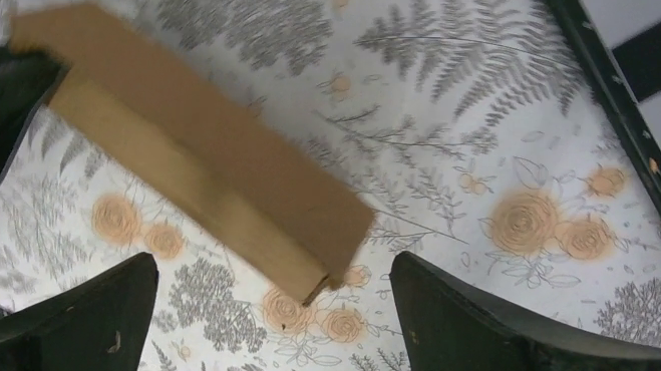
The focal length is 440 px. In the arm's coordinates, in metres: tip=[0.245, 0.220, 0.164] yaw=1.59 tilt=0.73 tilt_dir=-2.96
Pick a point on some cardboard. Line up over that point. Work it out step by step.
Cardboard: at (255, 193)
Spot straight below the gripper: (286, 240)
Gap right in the image ≈ -0.014 m
Gap up in the image ≈ 0.019 m
Image right, in the arm's axes = (cos(yaw), sin(yaw)) = (cos(1.59), sin(1.59)) = (-0.019, 1.000)
Image up, in the arm's axes = (-sin(yaw), cos(yaw)) = (-1.000, -0.019)
Move = gap right × image right + gap up × image up = -0.014 × (-0.019, 1.000) + 0.019 × (-1.000, -0.019) = (-0.019, -0.014) m
Goal = tip + move = (0.245, 0.220) + (-0.019, -0.014) = (0.226, 0.206) m
Length of the move = √((-0.019)² + (-0.014)²) = 0.024 m
Lined up before moving (within 0.02 m)? 0.024 ≥ 0.02, so no
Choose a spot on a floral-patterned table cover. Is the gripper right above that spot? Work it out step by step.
Floral-patterned table cover: at (400, 60)
Spot straight below the gripper: (286, 240)
Gap right in the image ≈ 0.059 m
Gap up in the image ≈ 0.092 m
Image right, in the arm's axes = (cos(yaw), sin(yaw)) = (cos(1.59), sin(1.59)) = (-0.019, 1.000)
Image up, in the arm's axes = (-sin(yaw), cos(yaw)) = (-1.000, -0.019)
Move = gap right × image right + gap up × image up = 0.059 × (-0.019, 1.000) + 0.092 × (-1.000, -0.019) = (-0.093, 0.057) m
Goal = tip + move = (0.245, 0.220) + (-0.093, 0.057) = (0.152, 0.277) m
Length of the move = √((-0.093)² + 0.057²) = 0.109 m
Lined up (within 0.02 m)? 0.109 ≥ 0.02, so no
